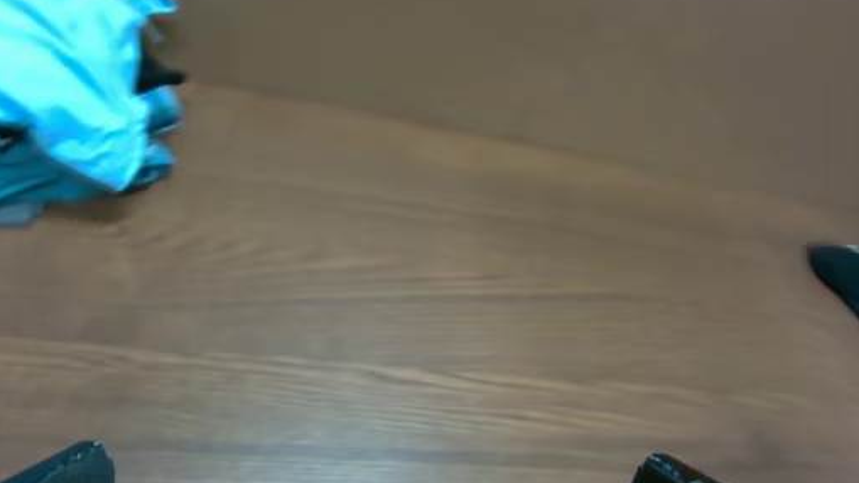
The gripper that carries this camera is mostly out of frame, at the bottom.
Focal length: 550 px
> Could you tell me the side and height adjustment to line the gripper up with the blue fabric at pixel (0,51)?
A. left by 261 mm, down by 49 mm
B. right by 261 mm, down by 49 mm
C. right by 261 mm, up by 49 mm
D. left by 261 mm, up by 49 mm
D
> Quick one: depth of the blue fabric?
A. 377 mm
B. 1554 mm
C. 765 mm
A
